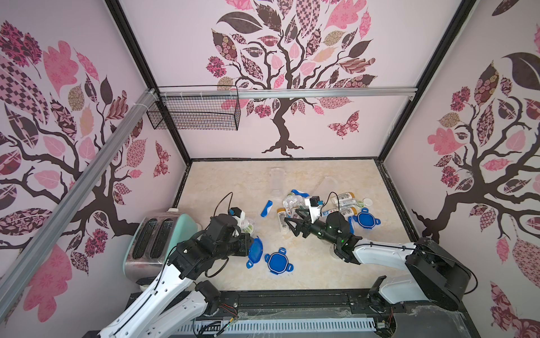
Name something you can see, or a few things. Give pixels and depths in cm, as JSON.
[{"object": "clear plastic toiletry bag", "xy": [291, 201], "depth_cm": 102.0}]
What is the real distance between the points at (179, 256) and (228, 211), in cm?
19.0
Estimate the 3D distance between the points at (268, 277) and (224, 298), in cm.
17.8
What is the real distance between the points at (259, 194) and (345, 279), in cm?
56.2
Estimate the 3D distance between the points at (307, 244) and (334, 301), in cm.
23.4
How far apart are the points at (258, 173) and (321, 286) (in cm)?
65.6
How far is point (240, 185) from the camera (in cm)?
111.3
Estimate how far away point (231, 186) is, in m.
1.113
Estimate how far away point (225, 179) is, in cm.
115.1
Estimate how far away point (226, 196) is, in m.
0.538
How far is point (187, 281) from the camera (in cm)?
46.2
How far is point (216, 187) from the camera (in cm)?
111.2
